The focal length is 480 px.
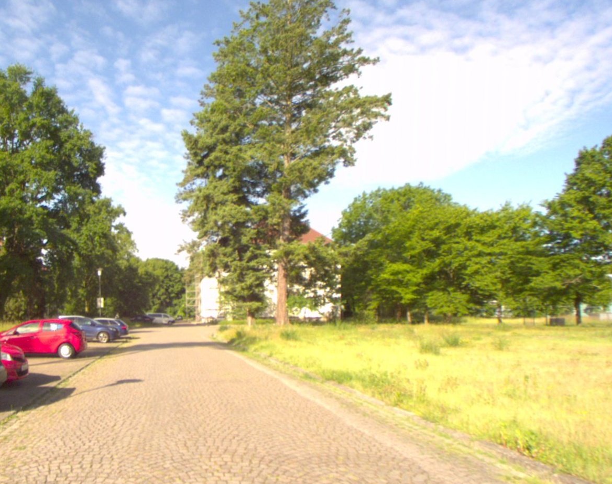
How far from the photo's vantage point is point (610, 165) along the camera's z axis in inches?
1329

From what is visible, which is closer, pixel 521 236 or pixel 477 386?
pixel 477 386

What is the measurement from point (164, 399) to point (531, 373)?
32.5ft

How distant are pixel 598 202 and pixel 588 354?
20.9 meters

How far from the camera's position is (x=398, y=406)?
793cm

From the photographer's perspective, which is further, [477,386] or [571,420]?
[477,386]

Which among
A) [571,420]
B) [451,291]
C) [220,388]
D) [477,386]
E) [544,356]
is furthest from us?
[451,291]

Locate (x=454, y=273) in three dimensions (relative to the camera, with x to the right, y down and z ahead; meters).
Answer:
(12.90, 3.30, 50.70)

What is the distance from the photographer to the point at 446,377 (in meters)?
11.9

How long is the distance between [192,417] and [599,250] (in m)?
33.4

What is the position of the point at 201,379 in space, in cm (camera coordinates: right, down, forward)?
(-256, 340, 1150)

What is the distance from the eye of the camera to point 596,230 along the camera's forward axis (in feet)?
106

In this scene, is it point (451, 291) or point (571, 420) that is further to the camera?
point (451, 291)

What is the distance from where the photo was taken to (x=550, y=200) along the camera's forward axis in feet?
128

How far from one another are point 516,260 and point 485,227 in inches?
141

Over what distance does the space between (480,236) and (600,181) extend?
1140 cm

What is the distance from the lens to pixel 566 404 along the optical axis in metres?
9.09

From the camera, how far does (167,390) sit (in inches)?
374

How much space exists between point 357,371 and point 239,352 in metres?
9.74

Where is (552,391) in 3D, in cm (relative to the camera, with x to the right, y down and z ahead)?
(458, 302, 1082)

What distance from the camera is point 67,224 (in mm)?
52830

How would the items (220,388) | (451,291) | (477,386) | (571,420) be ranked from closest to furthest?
(571,420)
(220,388)
(477,386)
(451,291)

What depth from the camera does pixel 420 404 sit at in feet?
27.0
